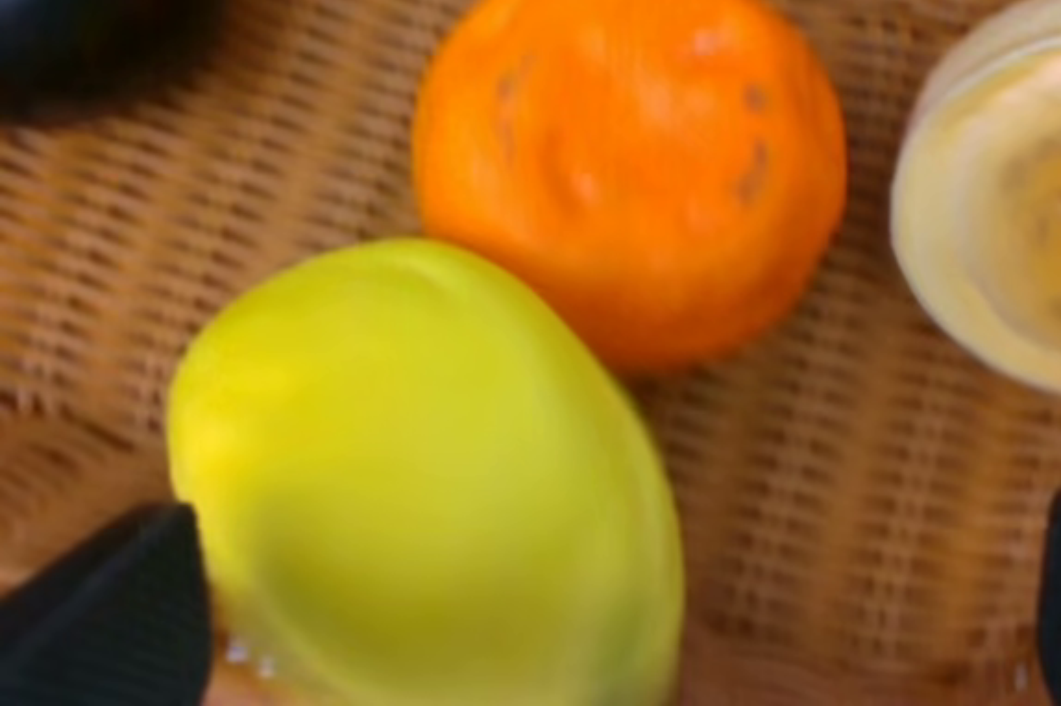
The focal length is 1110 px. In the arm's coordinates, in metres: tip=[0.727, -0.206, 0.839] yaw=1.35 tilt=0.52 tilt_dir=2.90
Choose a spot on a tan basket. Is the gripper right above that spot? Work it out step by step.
Tan basket: pixel (814, 505)
Spot straight below the gripper: (606, 486)
Gap right in the picture ~ 0.042 m
Gap up in the picture ~ -0.004 m
Picture right, in the arm's axes = (cos(yaw), sin(yaw)) = (cos(1.35), sin(1.35)) = (0.219, 0.976)
Picture up, in the arm's axes = (-sin(yaw), cos(yaw)) = (-0.976, 0.219)
Move = gap right * picture right + gap up * picture up = 0.042 * (0.219, 0.976) + (-0.004) * (-0.976, 0.219) = (0.013, 0.040) m
New position = tip + move = (0.727, -0.206) + (0.013, 0.040) = (0.740, -0.166) m
Distance to move = sqrt(0.013**2 + 0.040**2) = 0.042 m
Lined up (within 0.02 m)? 0.042 >= 0.02, so no
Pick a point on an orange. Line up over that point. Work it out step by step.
Orange: pixel (633, 152)
Spot straight below the gripper: (606, 486)
Gap right in the picture ~ 0.004 m
Gap up in the picture ~ 0.056 m
Picture right, in the arm's axes = (cos(yaw), sin(yaw)) = (cos(1.35), sin(1.35)) = (0.219, 0.976)
Picture up, in the arm's axes = (-sin(yaw), cos(yaw)) = (-0.976, 0.219)
Move = gap right * picture right + gap up * picture up = 0.004 * (0.219, 0.976) + 0.056 * (-0.976, 0.219) = (-0.054, 0.016) m
New position = tip + move = (0.727, -0.206) + (-0.054, 0.016) = (0.673, -0.190) m
Distance to move = sqrt((-0.054)**2 + 0.016**2) = 0.056 m
Lined up to begin with (within 0.02 m)? 0.056 >= 0.02, so no
